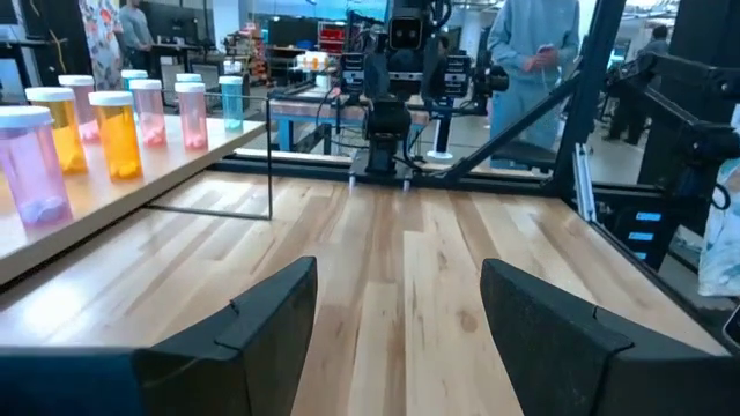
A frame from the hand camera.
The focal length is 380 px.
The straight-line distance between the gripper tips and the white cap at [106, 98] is 267mm.
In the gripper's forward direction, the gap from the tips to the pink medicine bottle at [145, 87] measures 275mm.
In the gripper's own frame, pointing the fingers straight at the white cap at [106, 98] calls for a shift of 198mm to the left and 41mm up.
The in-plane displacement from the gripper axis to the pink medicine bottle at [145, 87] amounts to 228mm to the left and 46mm up.
